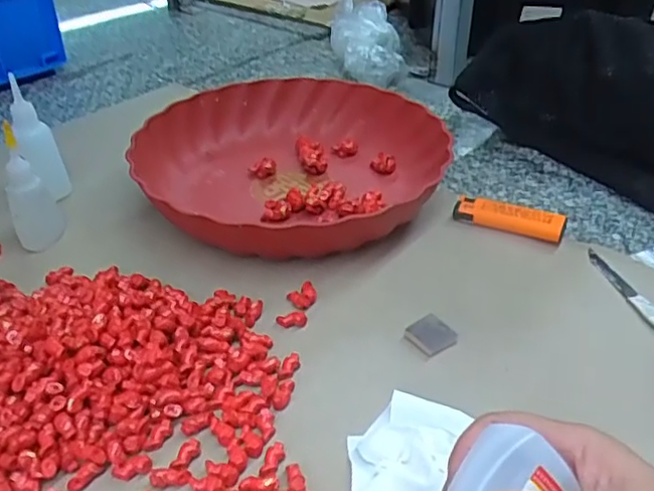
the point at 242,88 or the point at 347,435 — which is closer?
the point at 347,435

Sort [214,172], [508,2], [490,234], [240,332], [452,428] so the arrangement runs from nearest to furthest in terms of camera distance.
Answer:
[452,428], [240,332], [490,234], [214,172], [508,2]

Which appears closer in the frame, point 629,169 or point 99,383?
point 99,383

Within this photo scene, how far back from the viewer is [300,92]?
0.602 meters

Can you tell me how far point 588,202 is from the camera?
0.507m

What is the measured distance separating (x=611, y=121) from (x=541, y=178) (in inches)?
2.81

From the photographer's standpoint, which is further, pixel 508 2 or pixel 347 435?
pixel 508 2

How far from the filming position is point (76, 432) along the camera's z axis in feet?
1.024

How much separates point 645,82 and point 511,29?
126 mm

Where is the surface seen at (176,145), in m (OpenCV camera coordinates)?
(-0.131, -0.087, 0.547)

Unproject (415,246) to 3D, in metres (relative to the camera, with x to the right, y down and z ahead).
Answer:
(0.064, 0.000, 0.456)

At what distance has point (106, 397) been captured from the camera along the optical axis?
12.83 inches

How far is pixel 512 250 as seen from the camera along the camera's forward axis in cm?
45.4

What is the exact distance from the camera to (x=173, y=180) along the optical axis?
1.710ft

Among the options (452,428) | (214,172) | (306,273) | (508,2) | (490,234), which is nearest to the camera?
(452,428)

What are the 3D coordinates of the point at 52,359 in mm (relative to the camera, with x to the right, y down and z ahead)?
(-146, 61, 335)

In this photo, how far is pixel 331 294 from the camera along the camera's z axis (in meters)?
0.413

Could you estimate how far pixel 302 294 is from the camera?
0.406m

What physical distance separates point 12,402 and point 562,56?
48.5 cm

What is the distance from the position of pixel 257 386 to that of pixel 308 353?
0.039m

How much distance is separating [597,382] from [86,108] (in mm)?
564

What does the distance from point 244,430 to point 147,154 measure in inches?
10.45

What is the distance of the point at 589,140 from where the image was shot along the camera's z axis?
0.507 meters
